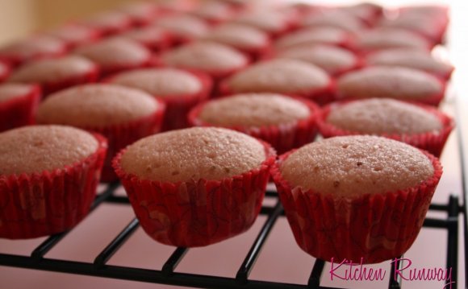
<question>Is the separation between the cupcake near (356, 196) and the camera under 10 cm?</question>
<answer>No</answer>
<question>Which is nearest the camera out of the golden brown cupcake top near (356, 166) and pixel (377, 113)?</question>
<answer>The golden brown cupcake top near (356, 166)</answer>
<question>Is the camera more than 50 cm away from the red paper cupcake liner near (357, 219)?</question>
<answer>No</answer>
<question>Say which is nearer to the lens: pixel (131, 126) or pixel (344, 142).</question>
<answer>Pixel (344, 142)</answer>
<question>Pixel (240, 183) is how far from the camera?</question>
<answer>About 26.0 cm</answer>
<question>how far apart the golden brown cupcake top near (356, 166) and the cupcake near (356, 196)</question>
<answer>About 1.2 cm</answer>
